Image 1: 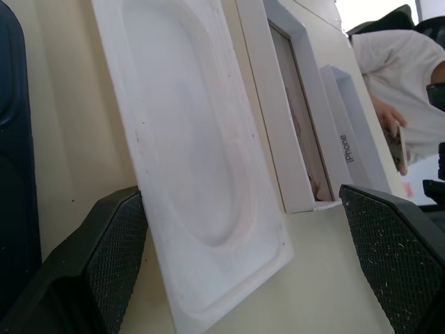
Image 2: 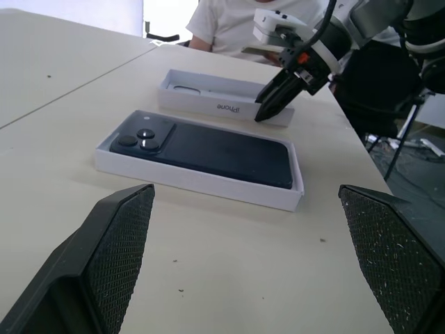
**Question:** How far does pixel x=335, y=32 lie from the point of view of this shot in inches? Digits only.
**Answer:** 12.4

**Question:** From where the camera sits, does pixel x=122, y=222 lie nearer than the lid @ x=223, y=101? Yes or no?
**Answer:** Yes.

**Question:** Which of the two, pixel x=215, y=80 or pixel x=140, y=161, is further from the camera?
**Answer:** pixel x=215, y=80

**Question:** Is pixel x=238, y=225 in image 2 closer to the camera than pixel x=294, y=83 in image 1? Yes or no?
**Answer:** Yes.

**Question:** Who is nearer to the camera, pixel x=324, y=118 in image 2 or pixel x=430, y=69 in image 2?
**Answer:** pixel x=430, y=69 in image 2

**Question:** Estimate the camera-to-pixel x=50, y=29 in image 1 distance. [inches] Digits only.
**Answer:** 3.9

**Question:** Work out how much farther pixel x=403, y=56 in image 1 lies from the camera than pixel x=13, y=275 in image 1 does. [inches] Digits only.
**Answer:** 35.2

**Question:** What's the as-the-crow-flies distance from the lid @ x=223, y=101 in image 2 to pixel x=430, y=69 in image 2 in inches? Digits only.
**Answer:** 10.4

